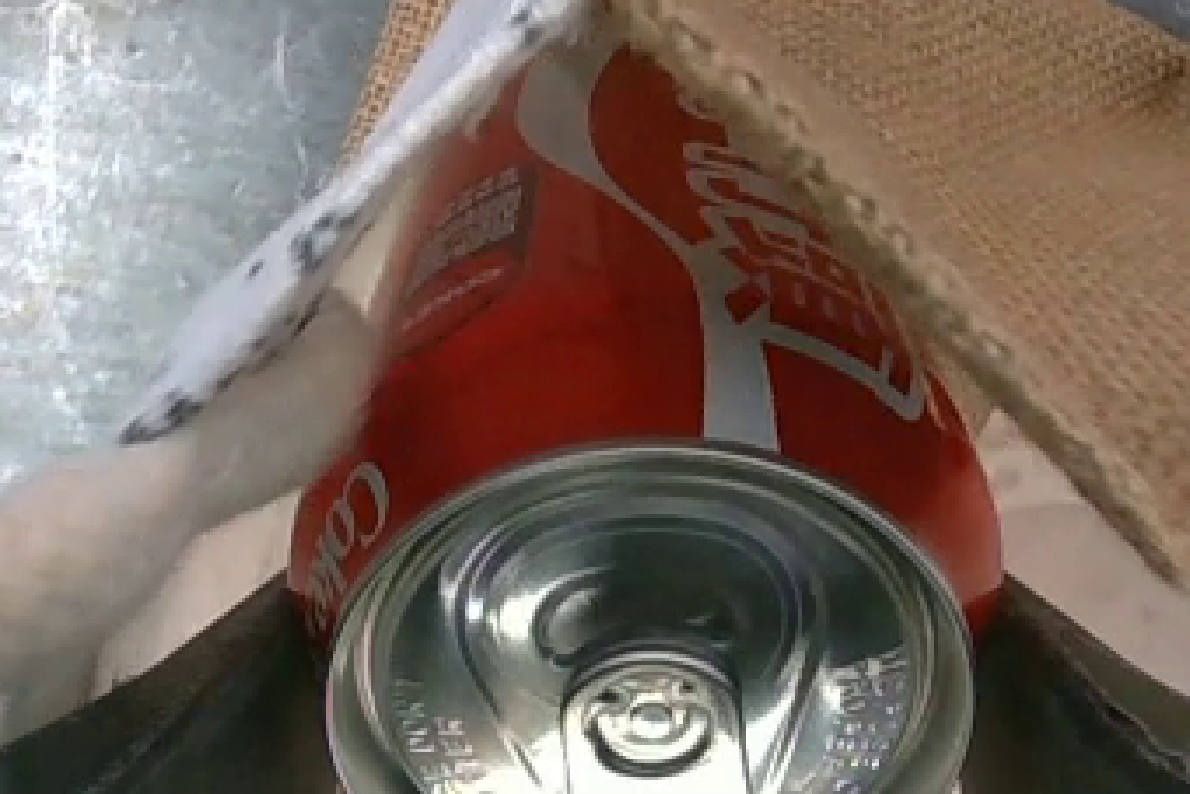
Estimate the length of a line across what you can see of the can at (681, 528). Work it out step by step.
True span ≈ 5.3 cm
Endpoints: (370, 408), (971, 640)
Span in pixels = √((971 − 370)² + (640 − 408)²) = 644 px
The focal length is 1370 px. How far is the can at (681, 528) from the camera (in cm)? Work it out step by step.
Distance = focal length × true span / span in pixels = 1370 × 5.3 / 644 = 11.3 cm
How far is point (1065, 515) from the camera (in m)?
0.23
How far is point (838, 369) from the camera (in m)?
0.11
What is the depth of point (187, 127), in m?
0.23
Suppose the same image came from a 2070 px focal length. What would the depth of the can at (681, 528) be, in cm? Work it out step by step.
Distance = focal length × true span / span in pixels = 2070 × 5.3 / 644 = 17.0 cm
